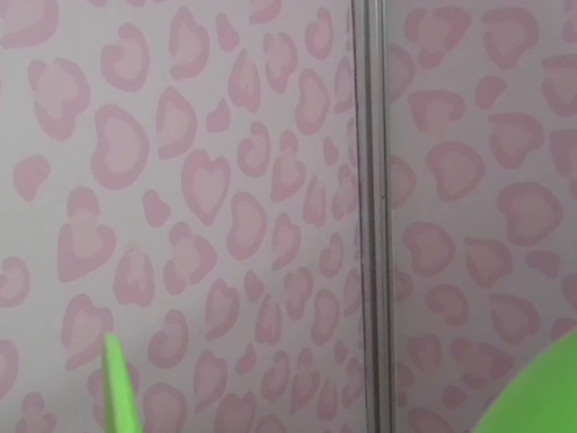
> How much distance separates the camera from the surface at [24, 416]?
Roughly 18.7in.
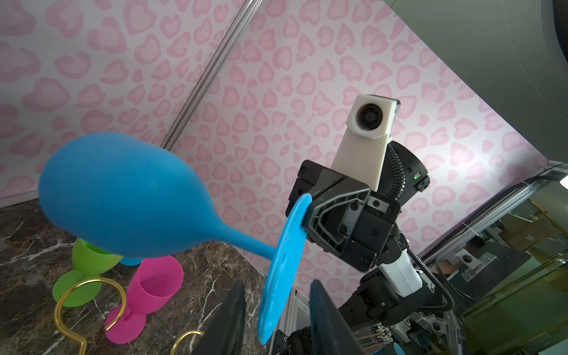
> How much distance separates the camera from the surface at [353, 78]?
Roughly 26.5in.
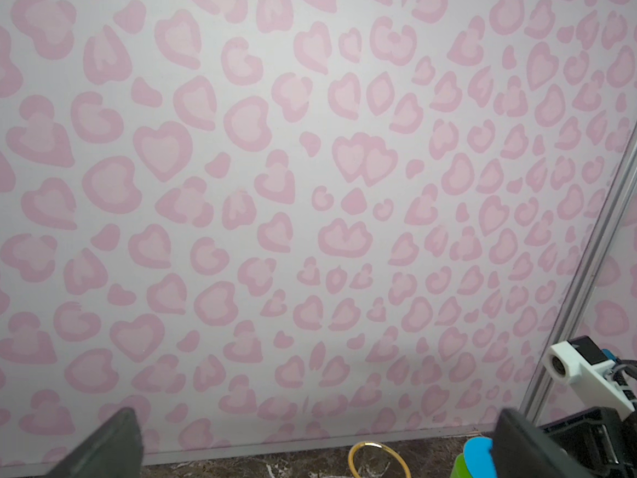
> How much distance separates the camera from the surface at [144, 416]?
Roughly 23.5in.
